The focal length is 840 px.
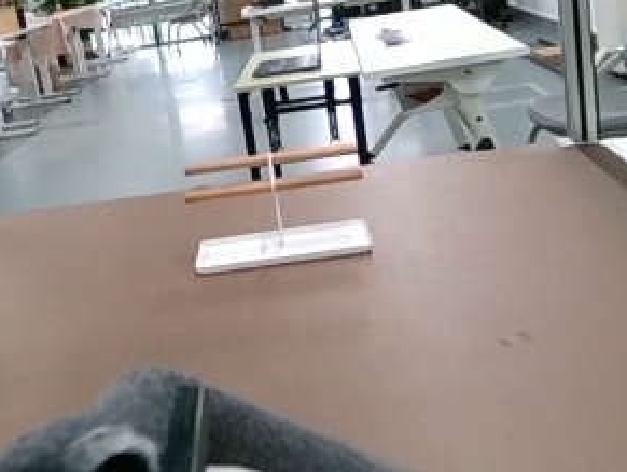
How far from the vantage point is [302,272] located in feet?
3.60

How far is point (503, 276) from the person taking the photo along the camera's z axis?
39.67 inches

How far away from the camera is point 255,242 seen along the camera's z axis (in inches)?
47.01

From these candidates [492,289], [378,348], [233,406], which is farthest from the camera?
[492,289]

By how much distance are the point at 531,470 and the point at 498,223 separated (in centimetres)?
53.4

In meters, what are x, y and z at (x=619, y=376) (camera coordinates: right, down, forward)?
(0.266, 0.120, 0.784)

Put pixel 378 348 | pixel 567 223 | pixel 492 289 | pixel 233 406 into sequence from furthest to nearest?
1. pixel 567 223
2. pixel 492 289
3. pixel 378 348
4. pixel 233 406

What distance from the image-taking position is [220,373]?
2.857 ft

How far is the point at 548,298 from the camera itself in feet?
3.08

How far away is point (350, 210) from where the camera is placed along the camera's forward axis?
130.7 centimetres

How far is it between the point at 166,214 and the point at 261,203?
16.4cm

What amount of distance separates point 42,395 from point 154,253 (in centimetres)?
39.8

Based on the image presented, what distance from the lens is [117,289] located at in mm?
1117

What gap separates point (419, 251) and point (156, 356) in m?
0.38

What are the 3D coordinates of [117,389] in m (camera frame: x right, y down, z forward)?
(-0.037, 0.029, 0.158)

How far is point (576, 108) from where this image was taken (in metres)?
1.46

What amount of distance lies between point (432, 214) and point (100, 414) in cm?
111.0

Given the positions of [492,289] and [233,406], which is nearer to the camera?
[233,406]

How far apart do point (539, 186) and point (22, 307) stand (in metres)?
0.77

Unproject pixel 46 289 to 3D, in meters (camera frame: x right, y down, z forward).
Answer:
(-0.373, 0.075, 1.149)

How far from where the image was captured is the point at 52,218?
1.46 meters

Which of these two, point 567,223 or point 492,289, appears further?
point 567,223
